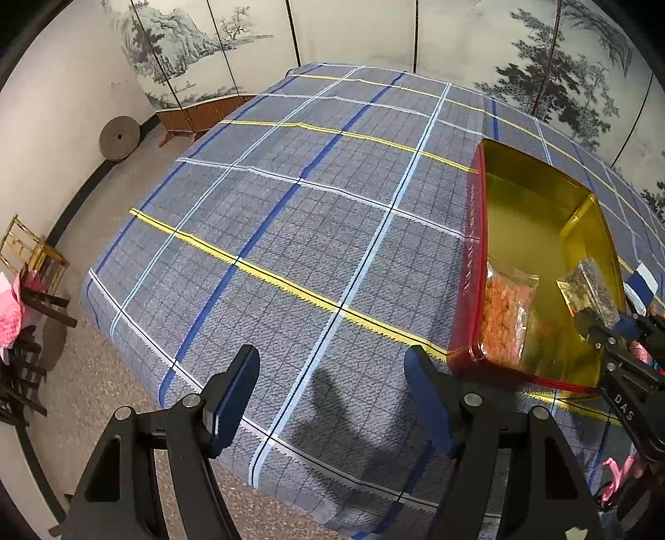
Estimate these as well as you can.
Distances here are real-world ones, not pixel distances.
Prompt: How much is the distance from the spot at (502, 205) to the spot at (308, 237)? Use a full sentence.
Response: A straight line from the spot at (502, 205) to the spot at (308, 237) would be 21.0cm long.

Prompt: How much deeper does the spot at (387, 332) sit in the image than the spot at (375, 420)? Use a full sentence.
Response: Along the viewing axis, the spot at (387, 332) lies beyond the spot at (375, 420) by 2.7cm.

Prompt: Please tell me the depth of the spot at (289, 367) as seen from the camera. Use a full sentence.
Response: The spot at (289, 367) lies at roughly 17.5cm from the camera.

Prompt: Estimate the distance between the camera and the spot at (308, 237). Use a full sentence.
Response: The spot at (308, 237) appears at a camera distance of 22.3cm.

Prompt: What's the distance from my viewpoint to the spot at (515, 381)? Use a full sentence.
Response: The photo places the spot at (515, 381) at a depth of 12.3cm.

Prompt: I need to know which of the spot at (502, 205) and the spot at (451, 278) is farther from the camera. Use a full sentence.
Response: Of the two, the spot at (502, 205) and the spot at (451, 278), the farther is the spot at (502, 205).

